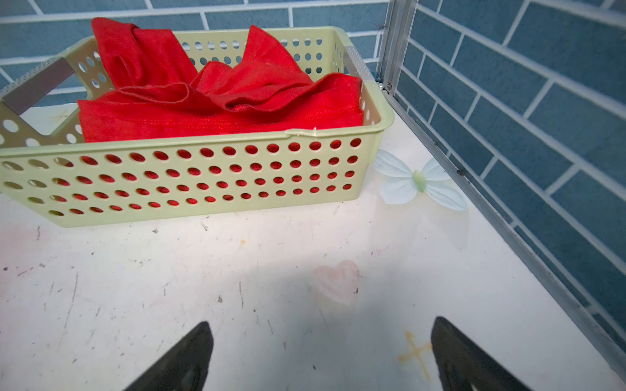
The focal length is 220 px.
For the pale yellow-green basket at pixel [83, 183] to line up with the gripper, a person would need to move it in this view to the right.
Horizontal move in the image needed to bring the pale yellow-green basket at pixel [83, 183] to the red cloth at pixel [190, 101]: right.
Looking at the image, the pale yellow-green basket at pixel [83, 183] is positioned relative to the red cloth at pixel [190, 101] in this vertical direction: down.
